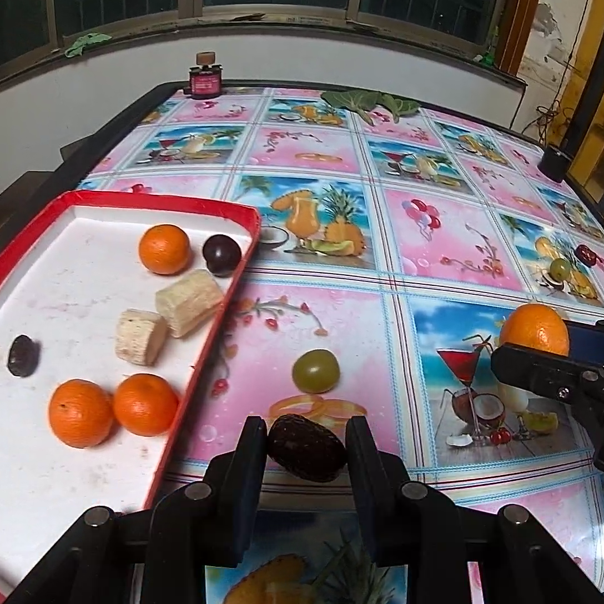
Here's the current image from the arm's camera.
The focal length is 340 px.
<question>Any idea how wide the green fruit at (314, 373) is?</question>
<answer>1.0 in</answer>
<question>How far away does the green fruit at (314, 373) sit from the point where this was shot?</question>
<answer>7.2 in</answer>
